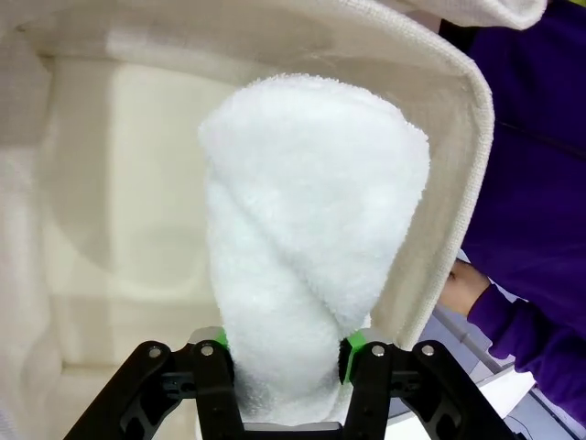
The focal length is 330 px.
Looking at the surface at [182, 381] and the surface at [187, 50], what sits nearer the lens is the surface at [182, 381].
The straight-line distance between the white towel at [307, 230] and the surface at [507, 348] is 386 millimetres.
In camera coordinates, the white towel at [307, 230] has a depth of 94 millimetres.
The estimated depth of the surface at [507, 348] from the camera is 334 millimetres.
